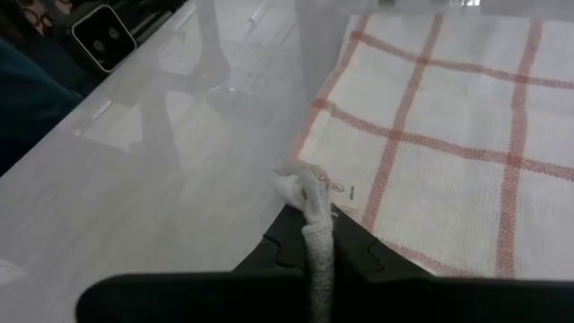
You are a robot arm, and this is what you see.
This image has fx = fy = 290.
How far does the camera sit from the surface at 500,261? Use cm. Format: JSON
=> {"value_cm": 12.5}
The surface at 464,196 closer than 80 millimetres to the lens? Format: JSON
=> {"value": false}
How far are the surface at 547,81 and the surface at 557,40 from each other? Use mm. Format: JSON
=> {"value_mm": 45}
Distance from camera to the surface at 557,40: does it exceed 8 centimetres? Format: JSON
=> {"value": true}
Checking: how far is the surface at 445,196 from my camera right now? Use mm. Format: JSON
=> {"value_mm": 146}
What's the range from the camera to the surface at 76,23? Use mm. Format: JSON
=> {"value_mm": 231}
